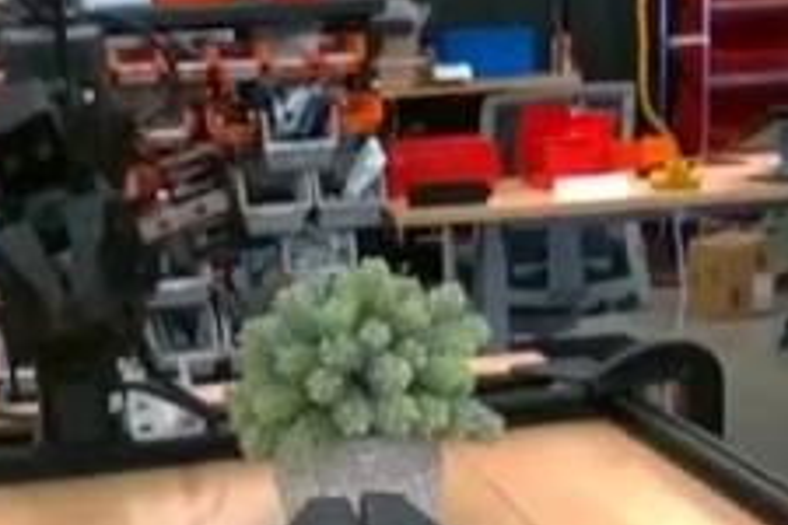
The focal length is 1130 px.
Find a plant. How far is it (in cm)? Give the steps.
Location: (362, 344)
Edge pixels: (242, 372), (485, 341)
Span in pixels = √((485 − 242)² + (372 − 341)²) = 245 px
Physical span ≈ 12.7 cm
Distance = focal length × physical span / span in pixels = 1130 × 12.7 / 245 = 58.6 cm
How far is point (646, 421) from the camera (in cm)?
71.8
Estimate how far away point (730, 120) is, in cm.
410.5
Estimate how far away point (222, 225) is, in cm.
59.6
